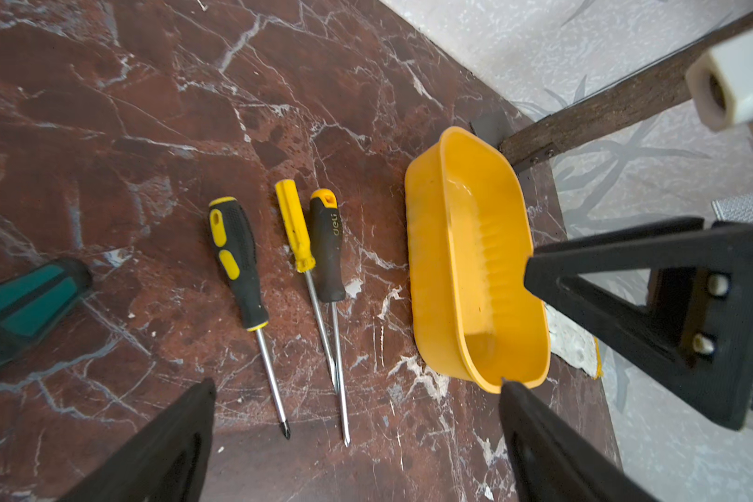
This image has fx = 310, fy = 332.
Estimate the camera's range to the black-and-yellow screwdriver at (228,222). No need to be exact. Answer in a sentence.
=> Measured from the camera, the black-and-yellow screwdriver at (228,222) is 8 inches away.
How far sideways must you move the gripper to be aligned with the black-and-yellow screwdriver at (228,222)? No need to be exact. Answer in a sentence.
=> With respect to the gripper tips, the lateral displacement of the black-and-yellow screwdriver at (228,222) is 3 inches left.
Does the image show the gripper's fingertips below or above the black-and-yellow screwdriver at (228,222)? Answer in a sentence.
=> In the image, the gripper's fingertips are below the black-and-yellow screwdriver at (228,222).
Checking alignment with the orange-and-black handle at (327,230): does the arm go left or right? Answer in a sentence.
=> Measured against the claw, the orange-and-black handle at (327,230) lies left.
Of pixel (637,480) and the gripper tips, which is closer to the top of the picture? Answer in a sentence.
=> The gripper tips are nearer the top of the picture than pixel (637,480).
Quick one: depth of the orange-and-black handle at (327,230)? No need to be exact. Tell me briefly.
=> The depth of the orange-and-black handle at (327,230) is 10 inches.
